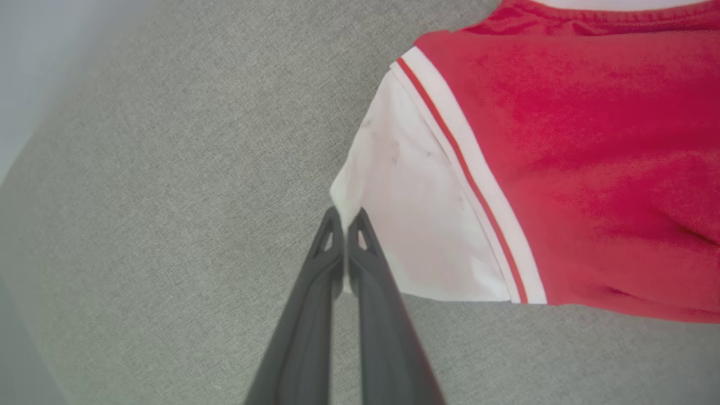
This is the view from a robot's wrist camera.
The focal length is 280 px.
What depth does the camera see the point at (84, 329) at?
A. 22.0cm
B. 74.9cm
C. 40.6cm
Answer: A.
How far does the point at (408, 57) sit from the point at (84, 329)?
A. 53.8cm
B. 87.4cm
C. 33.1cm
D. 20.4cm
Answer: C.
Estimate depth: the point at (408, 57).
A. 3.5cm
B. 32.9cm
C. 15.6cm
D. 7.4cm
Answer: C.
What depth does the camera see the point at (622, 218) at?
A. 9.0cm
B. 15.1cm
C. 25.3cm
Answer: B.
